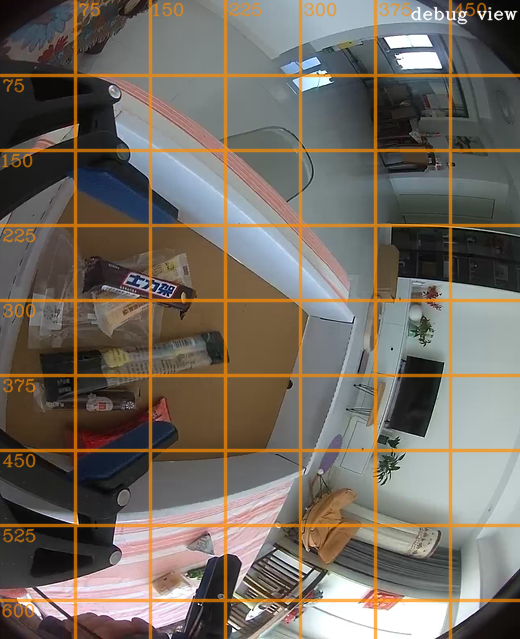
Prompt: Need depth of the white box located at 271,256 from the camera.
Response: about 0.28 metres

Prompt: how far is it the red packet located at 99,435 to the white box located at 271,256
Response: about 0.28 metres

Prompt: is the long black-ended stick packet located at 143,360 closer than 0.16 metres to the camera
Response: nope

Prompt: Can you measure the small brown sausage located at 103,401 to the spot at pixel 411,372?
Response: about 2.97 metres

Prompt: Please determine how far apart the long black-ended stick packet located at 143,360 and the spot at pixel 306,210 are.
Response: about 1.52 metres

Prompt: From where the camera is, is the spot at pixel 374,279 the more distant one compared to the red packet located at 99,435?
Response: yep

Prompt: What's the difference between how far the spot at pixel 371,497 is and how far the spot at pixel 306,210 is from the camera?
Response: about 0.64 metres

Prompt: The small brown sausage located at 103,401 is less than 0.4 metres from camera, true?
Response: yep

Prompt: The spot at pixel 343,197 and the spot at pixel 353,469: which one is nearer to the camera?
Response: the spot at pixel 343,197

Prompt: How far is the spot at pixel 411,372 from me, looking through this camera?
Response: about 2.31 metres

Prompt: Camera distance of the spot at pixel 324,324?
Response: about 0.45 metres

